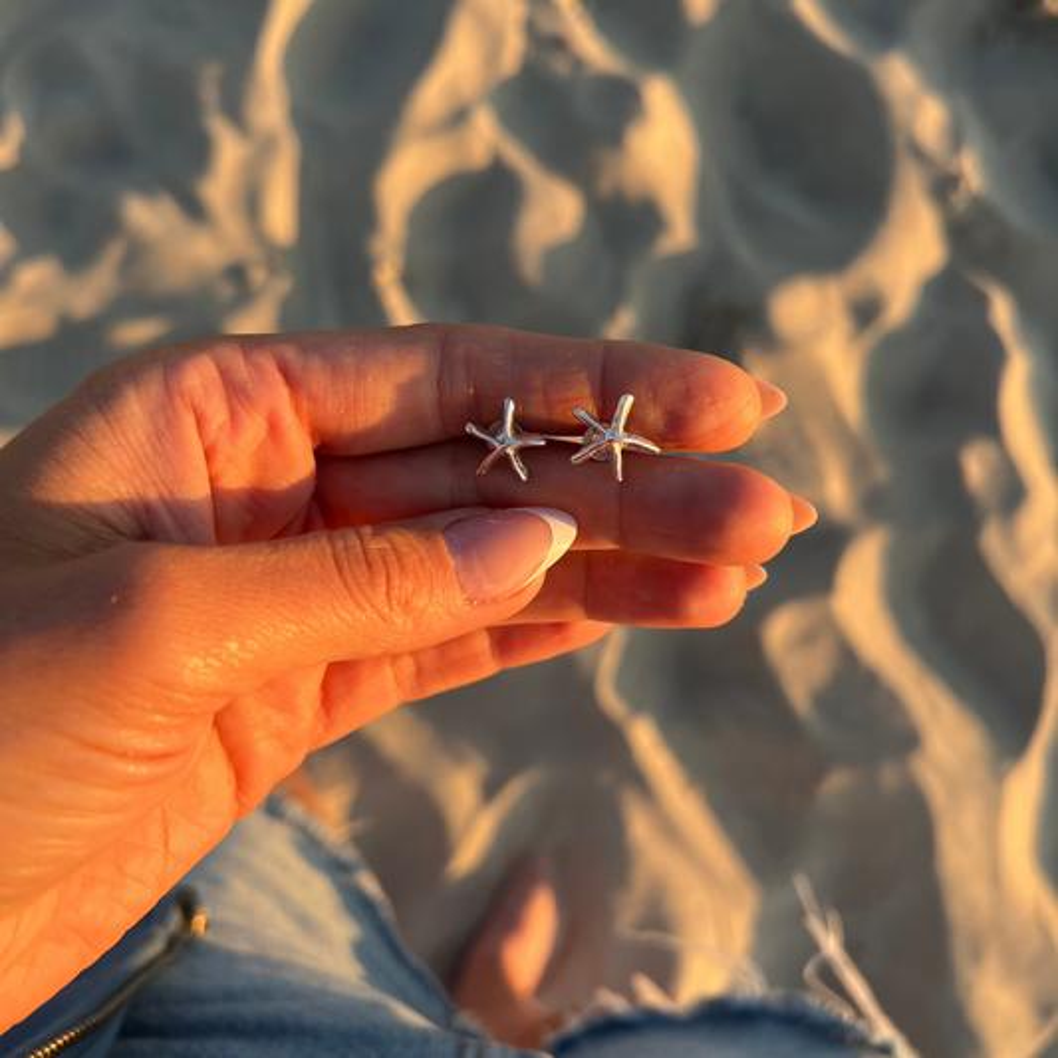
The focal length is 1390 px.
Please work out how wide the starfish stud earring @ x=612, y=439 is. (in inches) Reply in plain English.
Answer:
It measures about 0.5 inches.
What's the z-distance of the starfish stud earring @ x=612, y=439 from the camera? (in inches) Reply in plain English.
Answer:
Looks like 8.6 inches.
